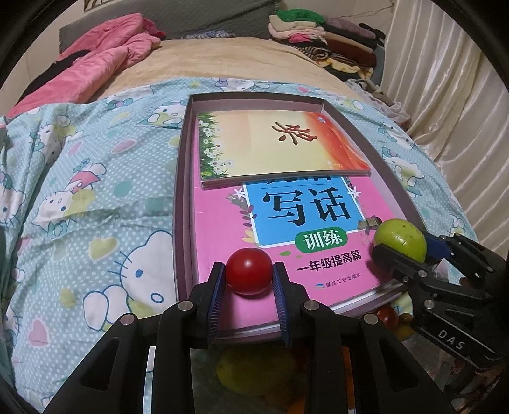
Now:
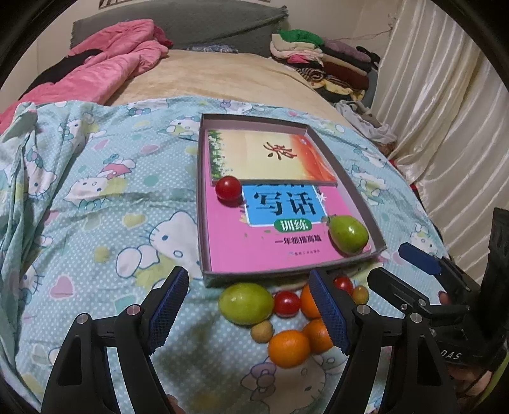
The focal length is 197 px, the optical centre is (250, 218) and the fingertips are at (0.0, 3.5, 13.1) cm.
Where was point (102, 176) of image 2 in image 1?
[68, 190]
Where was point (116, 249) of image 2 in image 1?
[81, 293]
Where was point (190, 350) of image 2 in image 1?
out of view
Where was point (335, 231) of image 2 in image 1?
[380, 243]
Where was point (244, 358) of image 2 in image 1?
out of view
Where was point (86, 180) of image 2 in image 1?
[53, 196]
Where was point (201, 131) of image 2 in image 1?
[188, 114]
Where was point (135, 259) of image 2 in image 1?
[101, 308]
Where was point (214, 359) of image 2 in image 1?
out of view
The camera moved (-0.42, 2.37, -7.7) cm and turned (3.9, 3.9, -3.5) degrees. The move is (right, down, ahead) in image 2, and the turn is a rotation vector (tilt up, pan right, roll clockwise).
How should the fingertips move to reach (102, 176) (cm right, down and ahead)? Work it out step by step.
Match in image 1: (68, 190)
Lens distortion: too large to triangulate
Estimated depth ~ 21.3 cm
Right of the camera ~ -20.8 cm
Down from the camera ~ -5.8 cm
From the fingertips = (right, down, depth) - fingertips = (-20.8, -5.8, 21.3) - (0.0, 3.5, 13.1) = (-20.8, -9.3, 8.2) cm
If I closed now, would that point be between the fingertips? no
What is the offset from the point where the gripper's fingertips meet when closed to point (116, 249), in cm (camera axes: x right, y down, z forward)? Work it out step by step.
Match in image 1: (81, 293)
Lens distortion: too large to triangulate
Estimated depth ~ 16.6 cm
Right of the camera ~ -13.7 cm
Down from the camera ~ 3.2 cm
From the fingertips = (right, down, depth) - fingertips = (-13.7, 3.2, 16.6) - (0.0, 3.5, 13.1) = (-13.7, -0.3, 3.5) cm
If I closed now, would that point be between the fingertips? no
